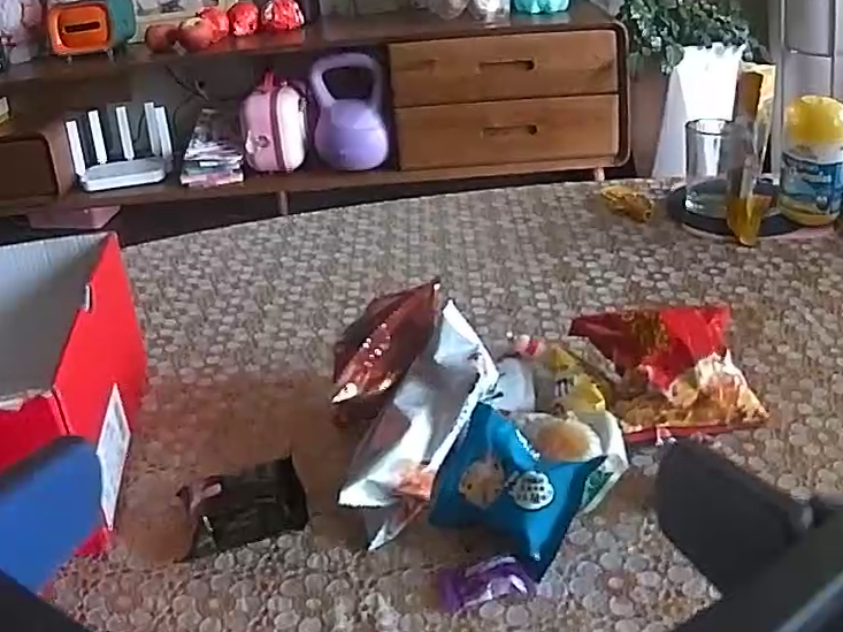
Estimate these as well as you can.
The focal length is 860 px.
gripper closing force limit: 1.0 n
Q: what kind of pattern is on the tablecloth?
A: small, repeating round flower-like shapes
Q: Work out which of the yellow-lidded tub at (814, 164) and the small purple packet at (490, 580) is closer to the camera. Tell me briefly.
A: The small purple packet.
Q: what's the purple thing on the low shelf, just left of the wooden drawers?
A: it's a light purple kettlebell.
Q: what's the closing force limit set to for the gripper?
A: 1.0 n
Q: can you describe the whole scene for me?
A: a patterned table has a loose pile of shiny snack packets in the middle, with an open red box on the left and a glass and a yellow-lidded container at the back right. behind it is a low wooden cabinet with drawers and assorted household things, plus a leafy plant. dark gripper fingers poke in at the bottom corners.
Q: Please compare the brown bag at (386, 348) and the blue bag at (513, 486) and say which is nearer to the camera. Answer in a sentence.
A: The blue bag is closer.
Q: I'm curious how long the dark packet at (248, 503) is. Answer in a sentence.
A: I make the dark packet at (248, 503) about 0.061 metres.
